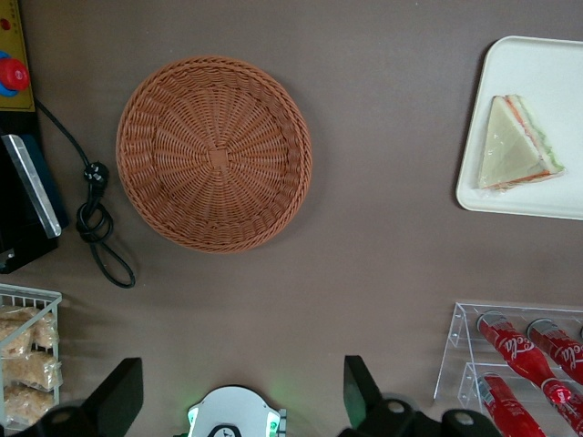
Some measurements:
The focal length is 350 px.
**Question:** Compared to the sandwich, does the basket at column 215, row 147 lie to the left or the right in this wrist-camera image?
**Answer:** left

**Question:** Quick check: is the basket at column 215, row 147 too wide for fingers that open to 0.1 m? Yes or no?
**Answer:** yes

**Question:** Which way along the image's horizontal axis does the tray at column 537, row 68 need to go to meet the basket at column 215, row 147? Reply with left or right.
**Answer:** left

